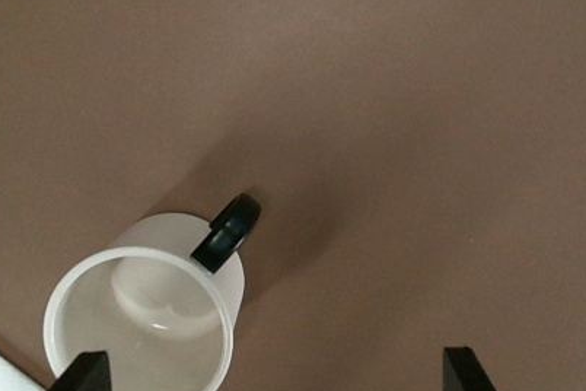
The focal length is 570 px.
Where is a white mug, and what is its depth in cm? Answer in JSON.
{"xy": [155, 299], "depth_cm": 37.0}
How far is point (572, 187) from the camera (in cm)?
35.9
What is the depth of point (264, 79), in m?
0.347
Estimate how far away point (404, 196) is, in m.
0.359
